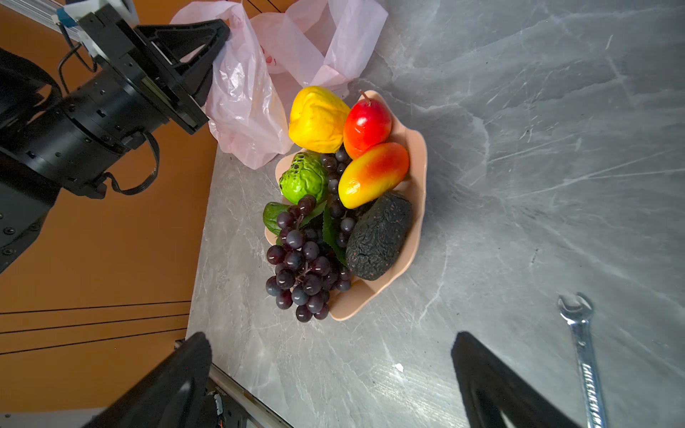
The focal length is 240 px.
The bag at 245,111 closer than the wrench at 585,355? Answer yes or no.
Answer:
no
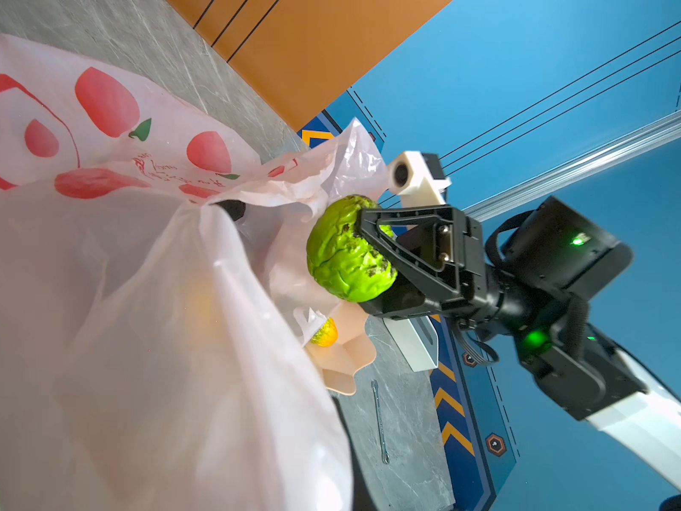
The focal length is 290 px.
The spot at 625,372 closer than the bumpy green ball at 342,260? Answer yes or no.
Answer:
no
